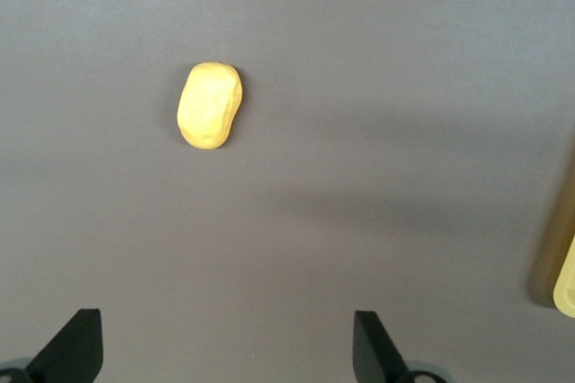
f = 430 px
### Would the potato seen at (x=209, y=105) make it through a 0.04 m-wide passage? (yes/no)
no

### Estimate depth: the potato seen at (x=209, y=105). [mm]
about 439 mm

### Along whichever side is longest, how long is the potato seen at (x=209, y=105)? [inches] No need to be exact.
about 4 in

